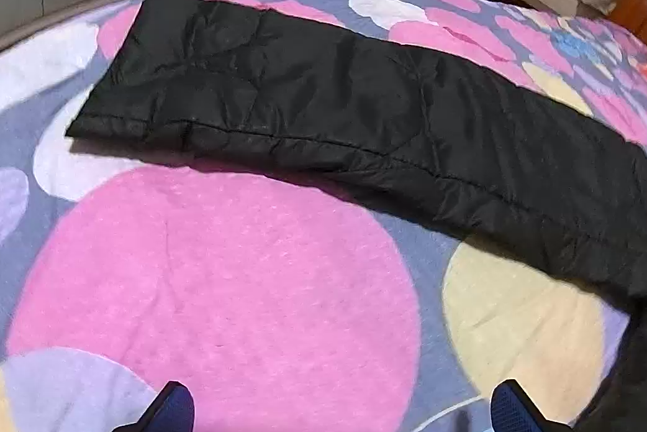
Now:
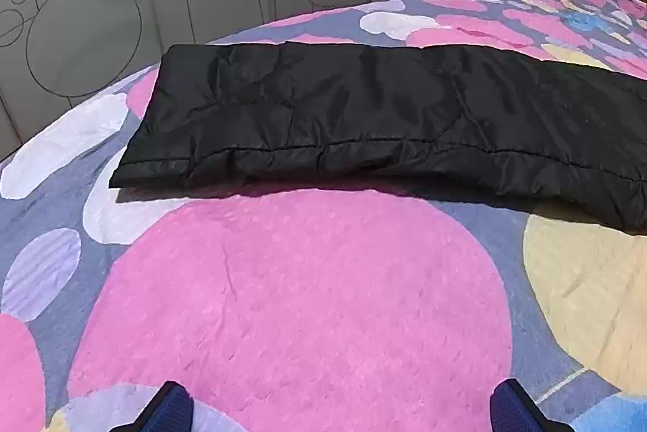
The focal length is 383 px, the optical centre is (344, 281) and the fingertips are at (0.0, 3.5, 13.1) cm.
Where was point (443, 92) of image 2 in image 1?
[408, 104]
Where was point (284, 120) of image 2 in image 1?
[247, 102]
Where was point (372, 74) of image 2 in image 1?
[345, 69]
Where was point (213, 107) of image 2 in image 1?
[181, 67]
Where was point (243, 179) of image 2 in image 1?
[195, 153]
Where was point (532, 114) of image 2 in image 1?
[489, 145]
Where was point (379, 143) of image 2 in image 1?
[334, 147]
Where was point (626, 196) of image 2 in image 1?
[558, 244]
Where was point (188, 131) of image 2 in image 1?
[152, 91]
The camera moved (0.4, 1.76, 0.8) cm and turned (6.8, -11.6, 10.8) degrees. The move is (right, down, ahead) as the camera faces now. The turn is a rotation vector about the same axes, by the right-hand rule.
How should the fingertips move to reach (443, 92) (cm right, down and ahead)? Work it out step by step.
In image 1: (408, 104)
Lens distortion: too large to triangulate
Depth by eye: about 17.7 cm
Right of the camera: about 5.1 cm
Down from the camera: about -9.7 cm
Offset = (right, down, depth) - fingertips = (5.1, -9.7, 17.7) - (0.0, 3.5, 13.1) = (5.1, -13.2, 4.6) cm
Between the fingers? no
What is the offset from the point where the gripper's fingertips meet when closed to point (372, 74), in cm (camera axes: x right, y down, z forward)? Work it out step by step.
In image 1: (345, 69)
Lens distortion: large, but it mostly cancels out here
Without the rotation = (345, 69) rotated by (-6.8, 11.6, -10.8) degrees = (387, 119)
Parallax in y = 119 - 74 = 45 px
Pixels from centre = 119 - 281 = -162 px
Depth = (focal length * move down - pixels from centre * move ahead) / parallax = (383 * 1.76 - (-162) * 0.8) / 45 = (674.08 - (-129.6)) / 45 = 803.68 / 45 = 17.9 cm
Right of the camera: about 1.5 cm
Down from the camera: about -10.7 cm
Offset = (right, down, depth) - fingertips = (1.5, -10.7, 17.9) - (0.0, 3.5, 13.1) = (1.5, -14.2, 4.8) cm
Between the fingers? no
